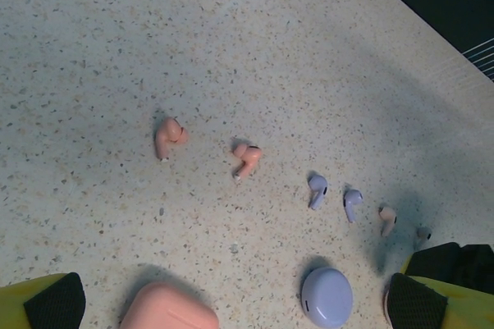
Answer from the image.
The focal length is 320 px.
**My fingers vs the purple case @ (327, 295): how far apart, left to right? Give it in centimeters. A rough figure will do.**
Right 7 cm

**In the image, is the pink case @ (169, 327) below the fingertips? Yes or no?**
Yes

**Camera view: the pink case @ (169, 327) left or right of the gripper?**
Left

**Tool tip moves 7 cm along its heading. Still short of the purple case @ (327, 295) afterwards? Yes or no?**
Yes

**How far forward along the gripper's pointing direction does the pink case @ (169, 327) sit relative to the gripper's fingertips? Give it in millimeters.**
Approximately 58 mm

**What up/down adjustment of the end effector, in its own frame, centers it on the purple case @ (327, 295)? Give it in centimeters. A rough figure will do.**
Down 13 cm

